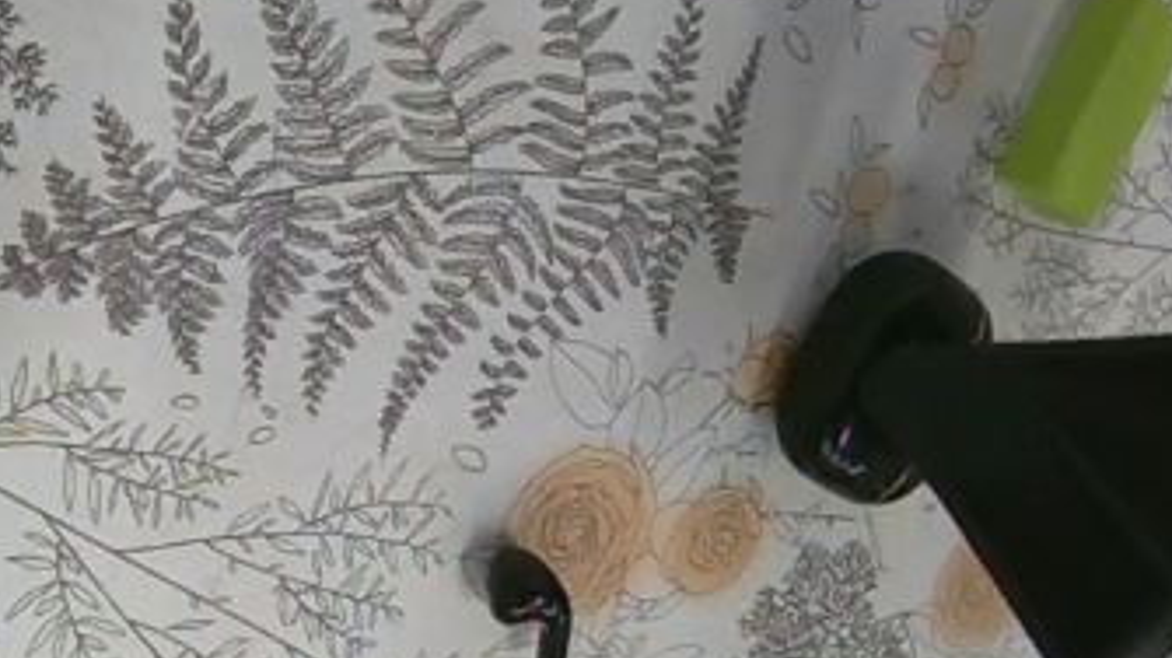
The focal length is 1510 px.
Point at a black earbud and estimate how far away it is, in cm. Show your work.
Location: (526, 593)
Opposite edges: (493, 554), (564, 649)
Size in pixels = √((564 − 493)² + (649 − 554)²) = 119 px
Real size ≈ 2.4 cm
Distance from the camera = focal length × real size ÷ size in pixels = 1510 × 2.4 ÷ 119 = 30.5 cm
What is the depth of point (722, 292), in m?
0.31
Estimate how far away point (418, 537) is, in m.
0.29
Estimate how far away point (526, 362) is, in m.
0.29
